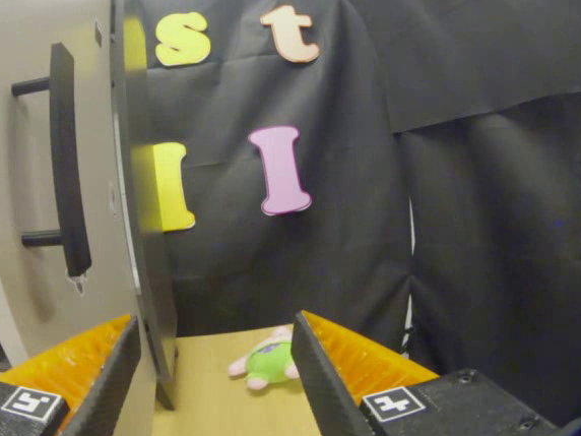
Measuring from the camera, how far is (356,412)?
81 millimetres

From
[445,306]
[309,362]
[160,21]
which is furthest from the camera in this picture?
[445,306]

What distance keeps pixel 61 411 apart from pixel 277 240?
903mm

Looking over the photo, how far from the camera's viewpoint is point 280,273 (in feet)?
3.217

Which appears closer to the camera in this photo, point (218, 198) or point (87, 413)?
point (87, 413)

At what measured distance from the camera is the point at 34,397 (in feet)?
0.190

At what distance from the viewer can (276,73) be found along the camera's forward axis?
35.42 inches

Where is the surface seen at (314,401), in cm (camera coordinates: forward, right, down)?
(11.3, 1.4, 8.4)

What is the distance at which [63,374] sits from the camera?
8.3 centimetres

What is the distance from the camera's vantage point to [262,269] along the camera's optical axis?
3.170 ft

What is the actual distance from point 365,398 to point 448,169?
1.052 metres

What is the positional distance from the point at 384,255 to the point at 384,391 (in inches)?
39.47

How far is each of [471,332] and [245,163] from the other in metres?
1.095

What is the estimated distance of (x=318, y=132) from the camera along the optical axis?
36.74 inches

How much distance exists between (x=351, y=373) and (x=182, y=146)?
894 millimetres

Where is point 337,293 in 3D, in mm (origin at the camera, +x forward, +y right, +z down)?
(1027, 161, 274)

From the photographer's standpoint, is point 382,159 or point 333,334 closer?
point 333,334

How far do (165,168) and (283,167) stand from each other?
343 millimetres

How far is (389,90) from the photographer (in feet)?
3.207

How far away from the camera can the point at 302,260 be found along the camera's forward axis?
98.7 cm

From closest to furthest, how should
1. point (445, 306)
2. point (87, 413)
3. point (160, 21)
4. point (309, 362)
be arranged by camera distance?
point (87, 413)
point (309, 362)
point (160, 21)
point (445, 306)

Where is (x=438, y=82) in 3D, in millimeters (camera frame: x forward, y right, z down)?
(947, 535, -493)

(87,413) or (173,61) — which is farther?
(173,61)
